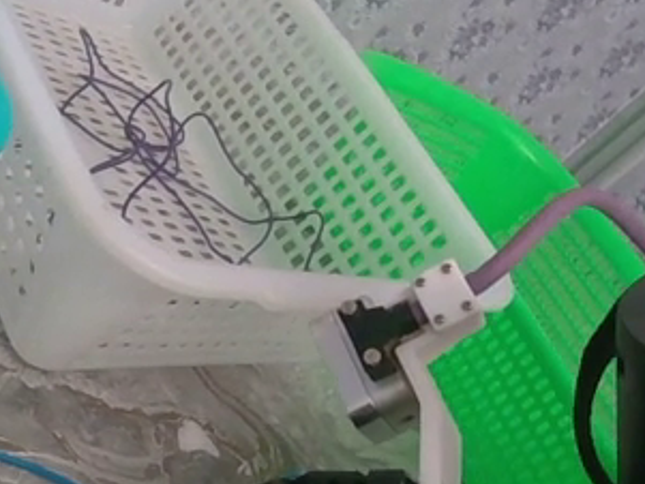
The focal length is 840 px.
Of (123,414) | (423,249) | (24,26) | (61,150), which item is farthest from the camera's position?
(24,26)

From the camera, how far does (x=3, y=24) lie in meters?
0.277

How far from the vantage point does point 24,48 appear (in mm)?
273

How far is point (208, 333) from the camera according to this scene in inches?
13.36

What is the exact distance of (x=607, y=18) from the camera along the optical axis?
88.0cm

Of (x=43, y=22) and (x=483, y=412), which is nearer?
(x=483, y=412)

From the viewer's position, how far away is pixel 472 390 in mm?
470

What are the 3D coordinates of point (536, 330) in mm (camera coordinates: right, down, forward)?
(105, 45, 433)

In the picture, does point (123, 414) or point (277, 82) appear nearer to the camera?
point (123, 414)

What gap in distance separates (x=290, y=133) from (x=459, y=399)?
0.180m

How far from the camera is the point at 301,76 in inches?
20.19

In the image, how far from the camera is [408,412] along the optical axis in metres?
0.270

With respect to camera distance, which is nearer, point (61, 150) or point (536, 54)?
point (61, 150)

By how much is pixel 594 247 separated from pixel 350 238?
0.283 m

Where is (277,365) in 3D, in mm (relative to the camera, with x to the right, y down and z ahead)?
(-24, 64, 438)

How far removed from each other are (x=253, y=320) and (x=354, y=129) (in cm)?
17.9

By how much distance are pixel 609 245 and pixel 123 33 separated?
391mm

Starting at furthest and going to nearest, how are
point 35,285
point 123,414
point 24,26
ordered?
point 24,26, point 123,414, point 35,285

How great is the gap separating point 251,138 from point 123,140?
0.270 feet

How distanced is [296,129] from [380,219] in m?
0.080

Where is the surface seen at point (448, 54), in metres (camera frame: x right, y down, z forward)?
(0.116, -0.175, 0.846)

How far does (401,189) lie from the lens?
46.5cm

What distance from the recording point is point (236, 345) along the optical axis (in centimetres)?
37.3
